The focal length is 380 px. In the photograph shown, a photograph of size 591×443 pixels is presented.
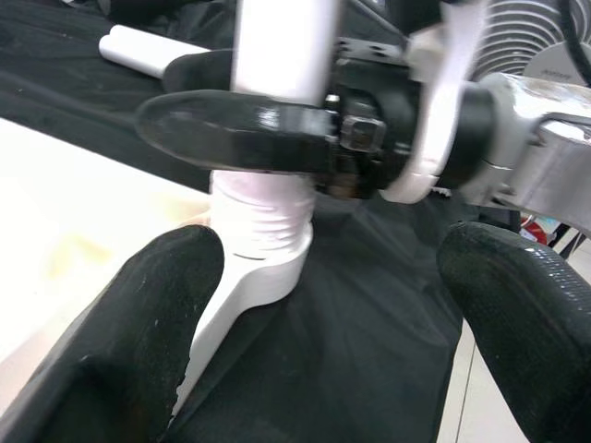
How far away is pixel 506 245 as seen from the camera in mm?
78

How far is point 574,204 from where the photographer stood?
6.00 inches

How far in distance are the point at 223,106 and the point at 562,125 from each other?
0.12m

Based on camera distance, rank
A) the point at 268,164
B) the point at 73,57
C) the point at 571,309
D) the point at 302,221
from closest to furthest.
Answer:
the point at 571,309 → the point at 268,164 → the point at 302,221 → the point at 73,57

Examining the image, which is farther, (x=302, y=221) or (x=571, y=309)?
(x=302, y=221)

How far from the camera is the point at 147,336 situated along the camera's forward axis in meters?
0.06

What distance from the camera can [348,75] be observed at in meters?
0.13

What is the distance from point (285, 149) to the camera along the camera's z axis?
12.2cm

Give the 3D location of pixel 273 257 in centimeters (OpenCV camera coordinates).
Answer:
(-1.4, 1.9, 20.0)

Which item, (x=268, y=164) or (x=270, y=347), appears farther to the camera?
(x=270, y=347)

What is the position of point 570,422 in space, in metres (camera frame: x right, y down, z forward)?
(0.044, 0.032, 0.060)

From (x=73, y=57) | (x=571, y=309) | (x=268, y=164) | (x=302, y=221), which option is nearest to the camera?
(x=571, y=309)

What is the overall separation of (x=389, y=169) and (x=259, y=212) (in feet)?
0.23

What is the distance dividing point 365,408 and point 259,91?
0.16 metres

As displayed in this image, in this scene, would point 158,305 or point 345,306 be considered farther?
point 345,306

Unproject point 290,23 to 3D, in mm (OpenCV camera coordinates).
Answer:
(-3, -66, 124)

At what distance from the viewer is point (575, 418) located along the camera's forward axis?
0.06 meters

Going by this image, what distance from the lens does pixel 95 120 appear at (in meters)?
0.33

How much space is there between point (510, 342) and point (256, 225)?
5.17 inches

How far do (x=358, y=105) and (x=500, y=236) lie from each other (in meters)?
0.07

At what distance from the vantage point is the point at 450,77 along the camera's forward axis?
12.3 centimetres

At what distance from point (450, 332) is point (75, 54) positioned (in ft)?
1.56

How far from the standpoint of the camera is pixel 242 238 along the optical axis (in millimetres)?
191
